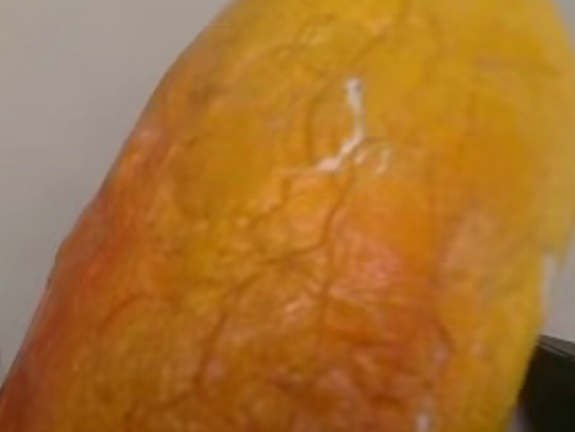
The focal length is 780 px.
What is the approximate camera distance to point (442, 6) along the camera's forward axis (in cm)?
7.3

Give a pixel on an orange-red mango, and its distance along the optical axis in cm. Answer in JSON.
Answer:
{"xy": [288, 395], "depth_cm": 5.8}

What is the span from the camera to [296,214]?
62 mm

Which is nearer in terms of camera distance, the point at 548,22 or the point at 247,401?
the point at 247,401

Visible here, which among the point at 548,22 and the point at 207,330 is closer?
the point at 207,330

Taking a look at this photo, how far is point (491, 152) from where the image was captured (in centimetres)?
6.9

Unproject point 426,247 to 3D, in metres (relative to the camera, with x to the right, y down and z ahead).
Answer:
(0.011, 0.003, 0.064)

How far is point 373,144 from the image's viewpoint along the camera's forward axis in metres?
0.065

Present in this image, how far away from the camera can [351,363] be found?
0.195ft

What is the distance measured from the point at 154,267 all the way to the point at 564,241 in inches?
1.57

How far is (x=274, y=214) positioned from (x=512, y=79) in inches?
1.03

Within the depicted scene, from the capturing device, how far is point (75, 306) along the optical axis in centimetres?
6.5

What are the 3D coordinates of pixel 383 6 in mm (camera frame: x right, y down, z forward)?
(8, -18, 71)

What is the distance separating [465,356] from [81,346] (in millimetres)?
31

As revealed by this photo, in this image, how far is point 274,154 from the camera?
0.064m

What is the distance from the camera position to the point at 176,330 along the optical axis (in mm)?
60
